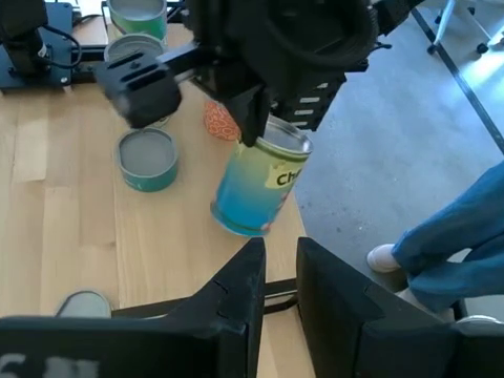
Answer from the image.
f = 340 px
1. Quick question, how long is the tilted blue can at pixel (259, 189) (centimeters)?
11.9 cm.
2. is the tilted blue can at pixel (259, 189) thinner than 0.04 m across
No.
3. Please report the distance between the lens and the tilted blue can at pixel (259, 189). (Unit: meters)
0.304 m.
